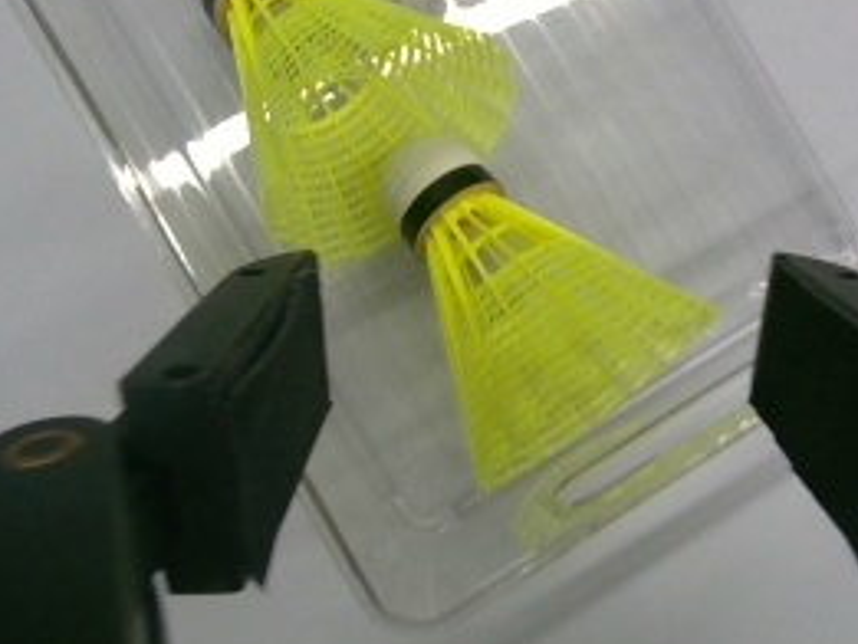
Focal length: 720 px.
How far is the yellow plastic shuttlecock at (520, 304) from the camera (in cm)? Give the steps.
True size ≈ 7.9 cm
Opposite edges: (396, 152), (608, 412)
Size in the image = √((608 − 396)² + (412 − 152)²) = 335 px
Depth = focal length × true size / size in the image = 720 × 7.9 / 335 = 17.0 cm
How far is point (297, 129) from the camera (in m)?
0.166
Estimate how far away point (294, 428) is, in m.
0.093
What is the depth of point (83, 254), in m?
0.183
